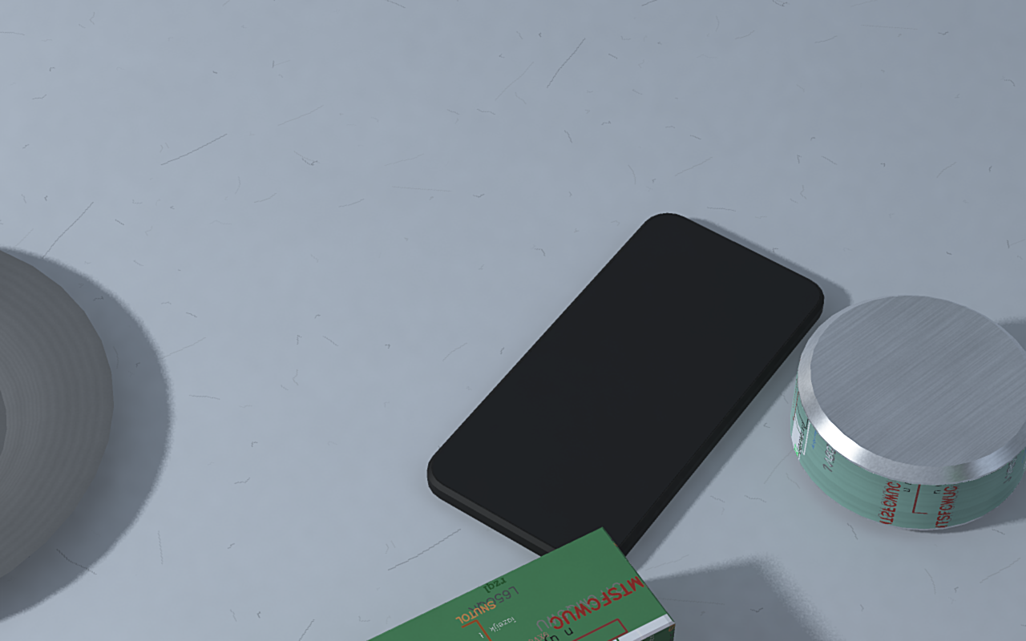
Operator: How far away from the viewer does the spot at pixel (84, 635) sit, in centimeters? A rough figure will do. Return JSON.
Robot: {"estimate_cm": 81}
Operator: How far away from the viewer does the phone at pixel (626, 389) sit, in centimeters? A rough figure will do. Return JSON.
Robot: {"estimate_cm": 87}
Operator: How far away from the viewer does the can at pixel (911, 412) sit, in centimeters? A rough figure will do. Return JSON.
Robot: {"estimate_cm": 83}
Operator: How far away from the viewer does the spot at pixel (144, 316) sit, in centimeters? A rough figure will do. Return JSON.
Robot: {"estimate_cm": 90}
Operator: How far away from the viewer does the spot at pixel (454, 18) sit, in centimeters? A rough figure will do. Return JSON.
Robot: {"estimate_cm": 101}
